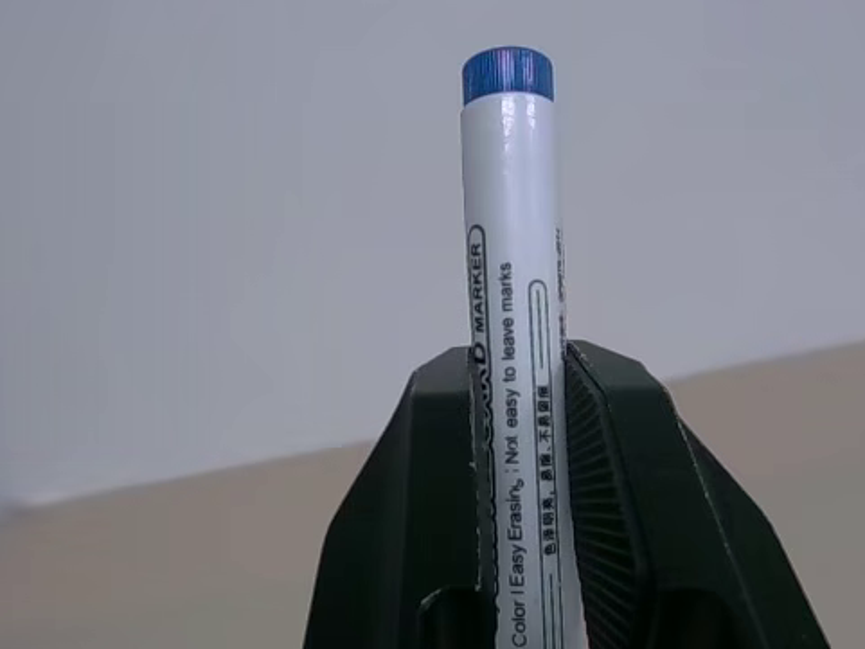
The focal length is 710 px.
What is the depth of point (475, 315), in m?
0.09
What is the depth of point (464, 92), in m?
0.10
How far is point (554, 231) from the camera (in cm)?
9.4
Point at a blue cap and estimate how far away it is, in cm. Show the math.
Pixel: (506, 69)
Edge pixels: (462, 76), (552, 72)
Apparent size = sqrt((552 - 462)**2 + (76 - 72)**2) = 90 px
True size ~ 1.2 cm
Depth = focal length * true size / apparent size = 710 * 1.2 / 90 = 9.5 cm
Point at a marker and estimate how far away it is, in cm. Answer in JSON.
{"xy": [515, 248], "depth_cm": 9.1}
